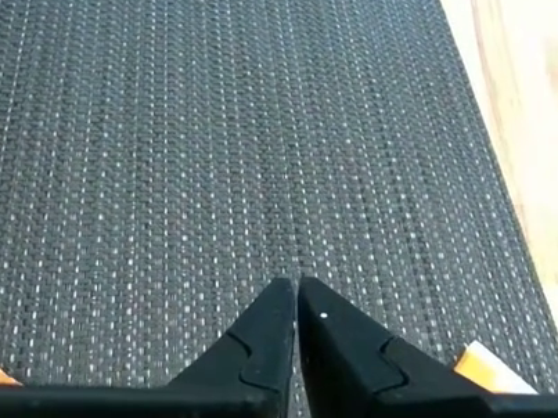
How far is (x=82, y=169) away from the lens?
19.6 cm

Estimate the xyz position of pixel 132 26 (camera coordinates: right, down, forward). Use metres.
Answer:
(-0.080, -0.099, 0.239)

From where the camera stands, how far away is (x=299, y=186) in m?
0.22

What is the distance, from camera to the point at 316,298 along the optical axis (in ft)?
0.30

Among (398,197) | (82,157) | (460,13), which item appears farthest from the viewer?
(460,13)

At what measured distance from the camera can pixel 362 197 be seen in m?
0.23

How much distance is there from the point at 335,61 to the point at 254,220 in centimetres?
11.5

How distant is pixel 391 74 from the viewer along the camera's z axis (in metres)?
0.27

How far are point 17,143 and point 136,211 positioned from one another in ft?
0.21

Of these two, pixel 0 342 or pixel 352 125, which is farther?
pixel 352 125

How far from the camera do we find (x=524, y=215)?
244 mm

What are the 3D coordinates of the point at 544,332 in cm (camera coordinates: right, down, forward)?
(12.3, 5.8, 21.5)

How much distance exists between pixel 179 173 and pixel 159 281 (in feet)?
0.17

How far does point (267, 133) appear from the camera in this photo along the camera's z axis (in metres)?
0.23

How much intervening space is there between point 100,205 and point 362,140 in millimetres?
136

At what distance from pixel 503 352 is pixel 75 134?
218 mm

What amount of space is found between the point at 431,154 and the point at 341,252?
8.2 cm

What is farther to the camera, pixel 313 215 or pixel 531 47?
pixel 531 47

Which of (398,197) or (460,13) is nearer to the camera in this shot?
(398,197)

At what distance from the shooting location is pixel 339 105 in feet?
0.81

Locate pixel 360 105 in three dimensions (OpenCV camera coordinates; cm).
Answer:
(4.4, -5.6, 25.1)

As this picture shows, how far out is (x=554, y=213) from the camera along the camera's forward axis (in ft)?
0.82

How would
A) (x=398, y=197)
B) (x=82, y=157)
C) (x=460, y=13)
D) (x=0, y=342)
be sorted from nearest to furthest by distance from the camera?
(x=0, y=342) → (x=82, y=157) → (x=398, y=197) → (x=460, y=13)
